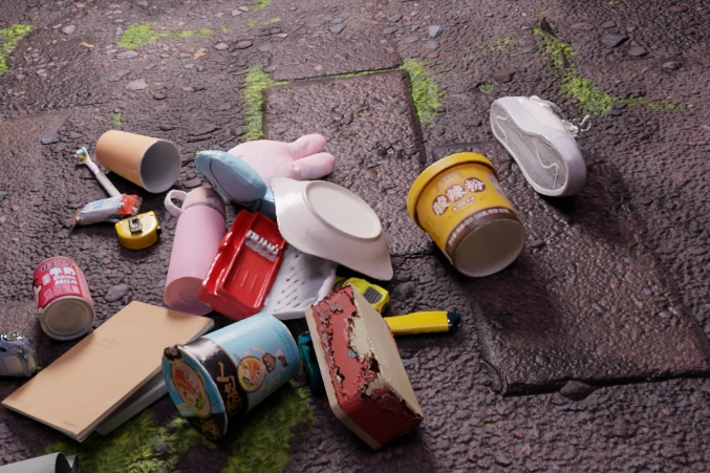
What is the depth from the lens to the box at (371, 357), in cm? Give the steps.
Edge pixels: (332, 291), (390, 442)
Physical size across the line of sight ≈ 16.8 cm
Size in pixels = √((390 - 332)² + (442 - 291)²) = 162 px
Focal length ≈ 960 px
Distance = focal length · physical size / size in pixels = 960 · 16.8 / 162 = 99.6 cm
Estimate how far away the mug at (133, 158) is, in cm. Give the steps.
Edge pixels: (95, 152), (180, 170)
Physical size across the line of sight ≈ 12.7 cm
Size in pixels = √((180 - 95)² + (170 - 152)²) = 87 px
Distance = focal length · physical size / size in pixels = 960 · 12.7 / 87 = 140.1 cm
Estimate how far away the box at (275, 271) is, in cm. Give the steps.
Edge pixels: (225, 233), (326, 294)
Physical size across the line of sight ≈ 14.3 cm
Size in pixels = √((326 - 225)² + (294 - 233)²) = 118 px
Distance = focal length · physical size / size in pixels = 960 · 14.3 / 118 = 116.3 cm
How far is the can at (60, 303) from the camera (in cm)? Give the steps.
Edge pixels: (64, 256), (64, 341)
Physical size across the line of sight ≈ 10.4 cm
Size in pixels = 341 - 256 = 85 px
Distance = focal length · physical size / size in pixels = 960 · 10.4 / 85 = 117.5 cm
